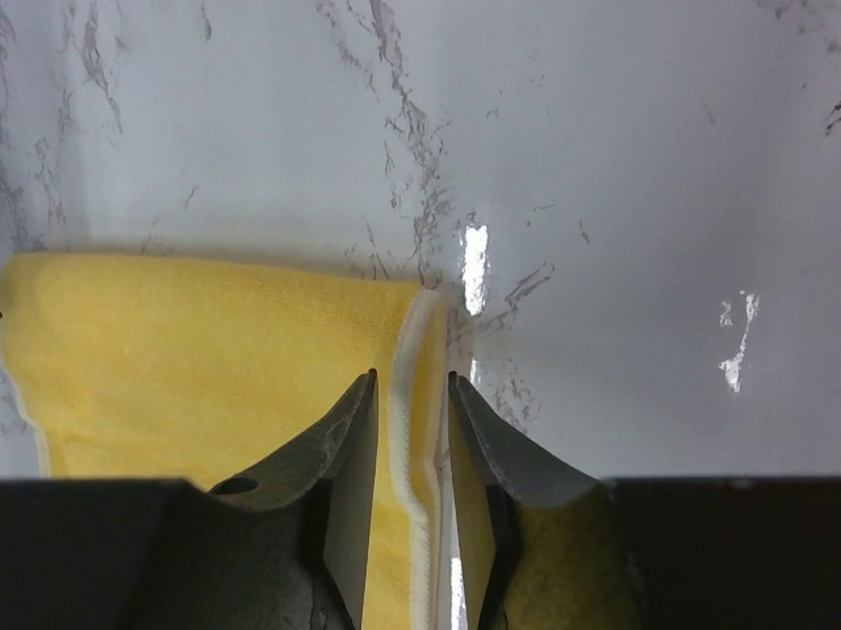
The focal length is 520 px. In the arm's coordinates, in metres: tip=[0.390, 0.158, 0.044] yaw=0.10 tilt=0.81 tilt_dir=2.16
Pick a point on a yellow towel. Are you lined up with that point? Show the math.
Yellow towel: pixel (153, 366)
Going straight down, the gripper lands at: (429, 377)
Offset right in the picture ≈ -0.140 m
Offset up in the picture ≈ -0.015 m (measured in the arm's xy plane; from this camera angle, the point appears above the landing spot)
Picture right, in the arm's axes = (cos(yaw), sin(yaw)) = (cos(0.10), sin(0.10)) = (0.995, 0.100)
Picture up, in the arm's axes = (-sin(yaw), cos(yaw)) = (-0.100, 0.995)
Move = offset right × picture right + offset up × picture up = -0.140 × (0.995, 0.100) + (-0.015) × (-0.100, 0.995) = (-0.138, -0.029) m
Target = tip + move = (0.390, 0.158) + (-0.138, -0.029) = (0.252, 0.129) m
Distance to move = √((-0.138)² + (-0.029)²) = 0.141 m
Lined up (within 0.02 m)? 0.141 ≥ 0.02, so no
